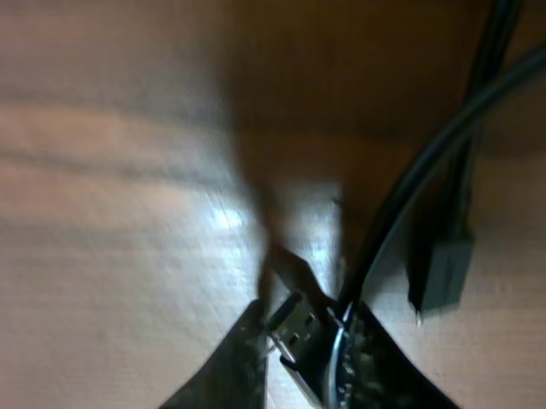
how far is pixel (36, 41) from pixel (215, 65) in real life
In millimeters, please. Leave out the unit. 35
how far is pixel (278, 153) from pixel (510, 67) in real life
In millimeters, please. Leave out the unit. 44
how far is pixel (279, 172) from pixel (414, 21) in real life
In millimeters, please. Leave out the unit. 37
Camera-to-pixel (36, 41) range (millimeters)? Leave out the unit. 73
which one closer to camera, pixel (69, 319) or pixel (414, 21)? pixel (414, 21)
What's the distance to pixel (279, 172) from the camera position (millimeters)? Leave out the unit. 78
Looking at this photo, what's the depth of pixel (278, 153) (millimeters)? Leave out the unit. 76
